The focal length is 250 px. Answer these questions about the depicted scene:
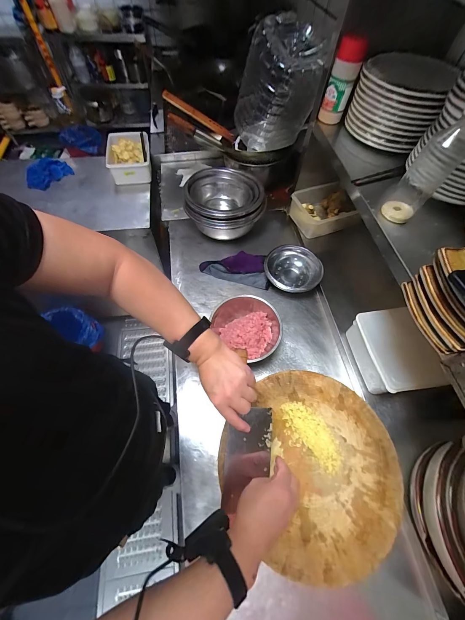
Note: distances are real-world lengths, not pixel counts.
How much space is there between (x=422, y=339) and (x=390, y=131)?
0.50 m

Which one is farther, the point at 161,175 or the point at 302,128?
the point at 161,175

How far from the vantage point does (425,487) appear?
0.49m

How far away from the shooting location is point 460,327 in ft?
1.08

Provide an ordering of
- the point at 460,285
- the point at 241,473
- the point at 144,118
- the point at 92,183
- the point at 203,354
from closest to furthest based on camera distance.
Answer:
the point at 460,285
the point at 203,354
the point at 241,473
the point at 92,183
the point at 144,118

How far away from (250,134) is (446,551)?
1126 millimetres

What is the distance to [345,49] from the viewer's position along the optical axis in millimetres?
546

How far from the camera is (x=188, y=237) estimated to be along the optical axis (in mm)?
866

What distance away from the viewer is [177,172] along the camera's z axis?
1054 mm

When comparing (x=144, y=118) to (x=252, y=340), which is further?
(x=144, y=118)

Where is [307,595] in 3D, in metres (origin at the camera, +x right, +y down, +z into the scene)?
(0.144, 0.551, 0.475)

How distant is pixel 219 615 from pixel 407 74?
3.634 feet

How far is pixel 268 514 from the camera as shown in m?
0.36

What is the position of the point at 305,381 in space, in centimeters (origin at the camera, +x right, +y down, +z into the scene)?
(16.7, 16.5, 56.7)

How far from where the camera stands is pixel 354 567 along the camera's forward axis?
42.3 centimetres

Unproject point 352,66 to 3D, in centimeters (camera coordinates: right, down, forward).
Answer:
(29.7, -60.4, 61.1)

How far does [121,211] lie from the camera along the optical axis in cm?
102.3

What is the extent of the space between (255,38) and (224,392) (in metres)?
0.95

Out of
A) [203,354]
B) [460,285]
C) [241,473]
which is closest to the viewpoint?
[460,285]

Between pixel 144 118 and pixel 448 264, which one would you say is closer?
pixel 448 264

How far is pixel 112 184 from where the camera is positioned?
3.360ft

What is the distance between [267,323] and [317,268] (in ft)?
0.80

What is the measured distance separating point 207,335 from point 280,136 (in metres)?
0.72
